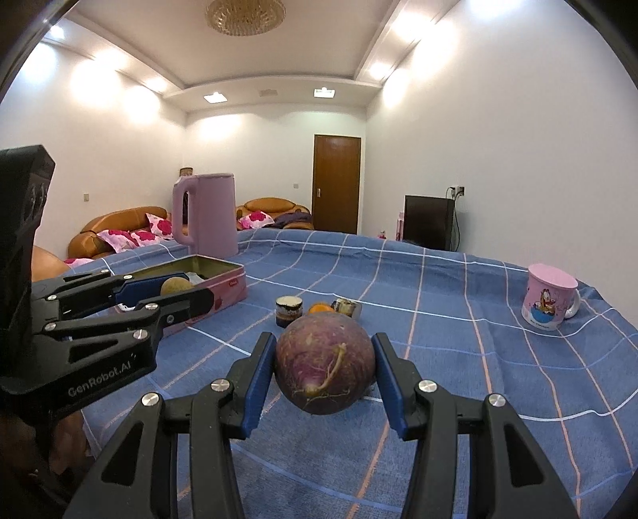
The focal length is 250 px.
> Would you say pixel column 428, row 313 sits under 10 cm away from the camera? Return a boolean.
False
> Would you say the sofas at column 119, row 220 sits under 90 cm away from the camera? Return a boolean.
False
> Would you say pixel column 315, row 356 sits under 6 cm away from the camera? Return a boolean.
False
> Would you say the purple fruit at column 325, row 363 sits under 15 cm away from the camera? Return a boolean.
True
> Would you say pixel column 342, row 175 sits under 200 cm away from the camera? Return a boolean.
False
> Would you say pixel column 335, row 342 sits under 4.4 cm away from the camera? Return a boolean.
False
